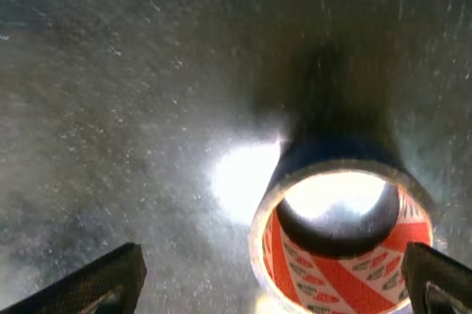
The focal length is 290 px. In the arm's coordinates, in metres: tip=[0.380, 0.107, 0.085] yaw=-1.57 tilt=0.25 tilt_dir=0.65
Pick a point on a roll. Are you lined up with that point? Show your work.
Roll: at (340, 231)
Going straight down, the gripper lands at: (286, 207)
Error right in the picture ≈ 0.030 m
Error up in the picture ≈ -0.040 m
Picture right, in the arm's axes = (cos(yaw), sin(yaw)) = (cos(-1.57), sin(-1.57)) = (0.001, -1.000)
Picture up, in the arm's axes = (-sin(yaw), cos(yaw)) = (1.000, 0.001)
Move = error right × picture right + error up × picture up = 0.030 × (0.001, -1.000) + (-0.040) × (1.000, 0.001) = (-0.040, -0.030) m
Target = tip + move = (0.380, 0.107) + (-0.040, -0.030) = (0.340, 0.077) m
Length of the move = √((-0.040)² + (-0.030)²) = 0.050 m
Lined up (within 0.02 m)? 0.050 ≥ 0.02, so no
